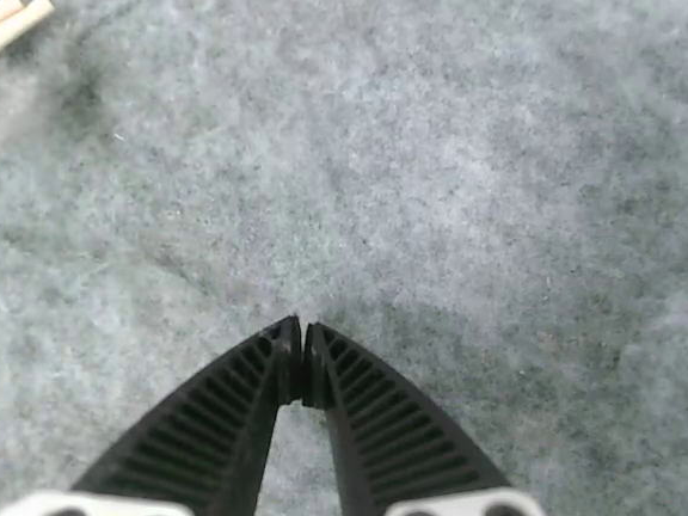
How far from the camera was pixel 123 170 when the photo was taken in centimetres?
14.9

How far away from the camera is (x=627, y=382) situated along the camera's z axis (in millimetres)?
137

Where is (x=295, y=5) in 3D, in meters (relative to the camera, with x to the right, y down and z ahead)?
(-0.014, -0.073, 0.155)

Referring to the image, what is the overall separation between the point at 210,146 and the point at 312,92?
32 mm

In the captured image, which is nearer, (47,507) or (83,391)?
(47,507)

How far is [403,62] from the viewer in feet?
0.498

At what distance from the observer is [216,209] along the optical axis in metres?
0.147

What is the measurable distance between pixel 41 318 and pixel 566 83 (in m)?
0.156

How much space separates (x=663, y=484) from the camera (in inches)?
5.22

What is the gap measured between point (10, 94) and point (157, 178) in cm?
5.0

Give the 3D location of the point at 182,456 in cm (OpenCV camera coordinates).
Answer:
(-2.6, 3.1, 8.6)

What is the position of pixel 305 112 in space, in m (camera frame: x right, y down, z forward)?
(-0.011, -0.041, 0.150)

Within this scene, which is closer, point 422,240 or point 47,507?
point 47,507

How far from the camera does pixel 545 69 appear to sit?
5.93 inches

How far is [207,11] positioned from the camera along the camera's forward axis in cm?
15.5

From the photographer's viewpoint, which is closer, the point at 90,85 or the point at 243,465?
the point at 243,465

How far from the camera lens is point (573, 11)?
0.153 m

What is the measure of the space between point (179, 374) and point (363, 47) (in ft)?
0.338

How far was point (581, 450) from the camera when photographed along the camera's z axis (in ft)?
0.442

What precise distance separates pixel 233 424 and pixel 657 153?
12.9cm

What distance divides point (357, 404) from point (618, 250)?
86mm
